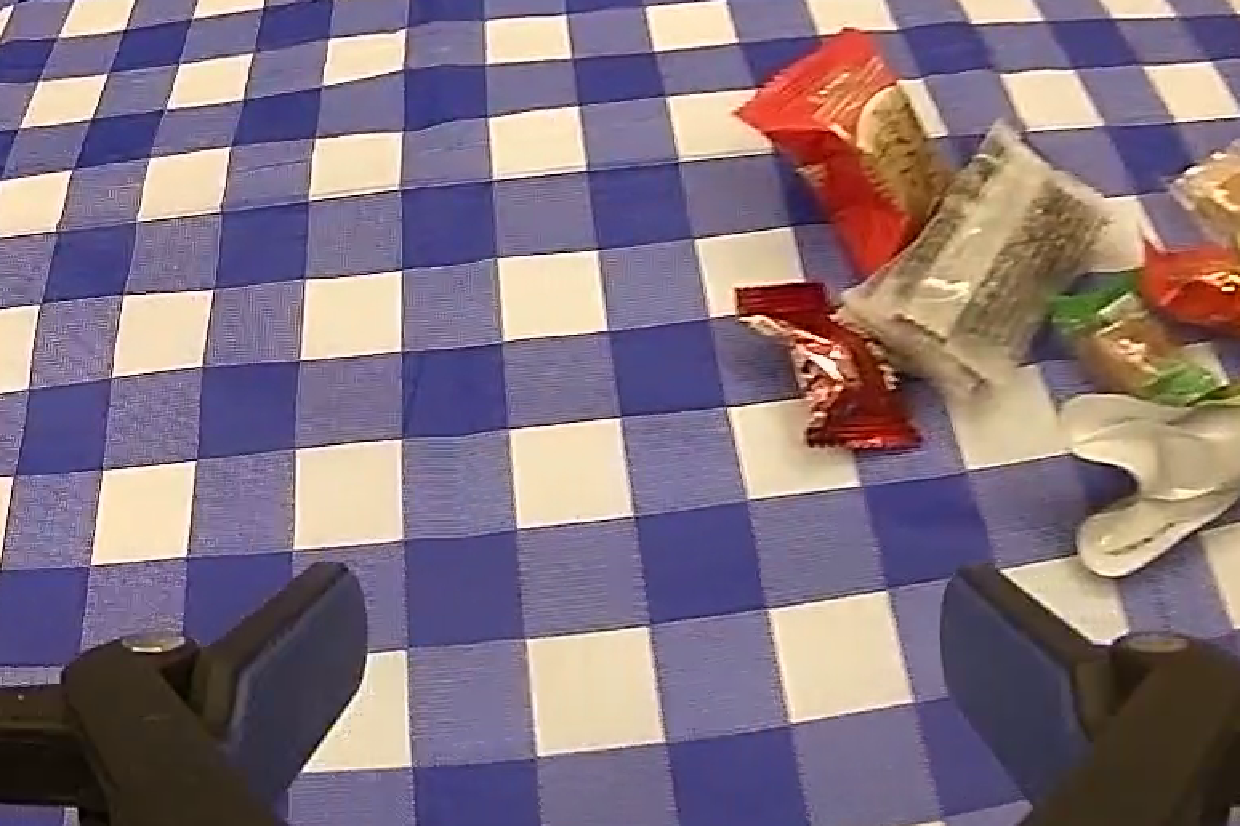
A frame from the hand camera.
### If you measured straight from the small red candy at 1205,288 to the red packet at 840,116 with a ruler, what would you get?
A. 11.1 cm
B. 5.8 cm
A

### would the red packet at 840,116 be more than 8.2 cm across
A. No
B. Yes
A

### what length is the red packet at 840,116
A. 9.3 cm
B. 5.7 cm
C. 15.0 cm
D. 24.2 cm
B

